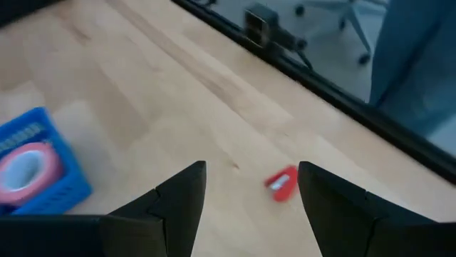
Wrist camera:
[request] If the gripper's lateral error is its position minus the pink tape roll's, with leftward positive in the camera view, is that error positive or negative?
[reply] Negative
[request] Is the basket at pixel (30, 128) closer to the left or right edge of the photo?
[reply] Left
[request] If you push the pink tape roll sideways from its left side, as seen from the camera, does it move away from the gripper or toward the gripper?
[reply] Toward the gripper
